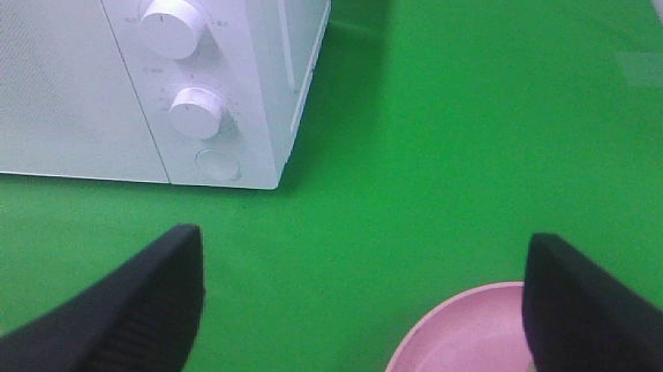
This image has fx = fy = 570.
[request] How much more forward travel do the fingers need to be level with the pink plate at pixel (x=449, y=354)?
[reply] 19.5 cm
[request] How much lateral travel brings the tool tip in line with the pink plate at pixel (x=449, y=354)?
[reply] Right: 5.6 cm
